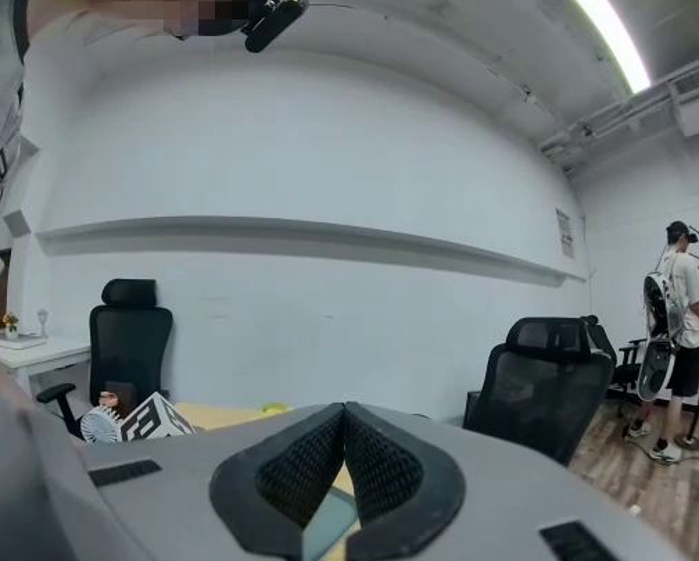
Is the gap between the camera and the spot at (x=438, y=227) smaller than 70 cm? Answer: No
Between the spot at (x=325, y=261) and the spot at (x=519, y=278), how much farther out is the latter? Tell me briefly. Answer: 43 cm, approximately.
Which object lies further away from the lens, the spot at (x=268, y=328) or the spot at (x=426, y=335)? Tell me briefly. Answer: the spot at (x=426, y=335)
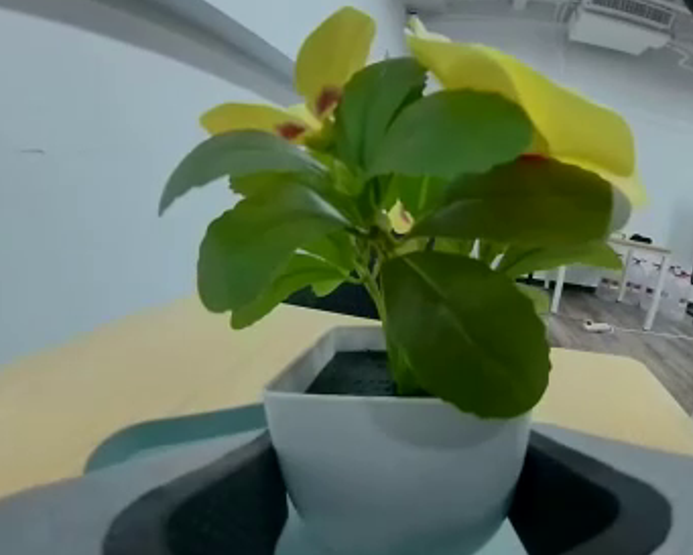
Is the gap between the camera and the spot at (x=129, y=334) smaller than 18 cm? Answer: No
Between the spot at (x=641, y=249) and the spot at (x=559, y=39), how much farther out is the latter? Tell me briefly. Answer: 51 cm, approximately.
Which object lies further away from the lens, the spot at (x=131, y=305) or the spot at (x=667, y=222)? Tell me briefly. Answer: the spot at (x=667, y=222)
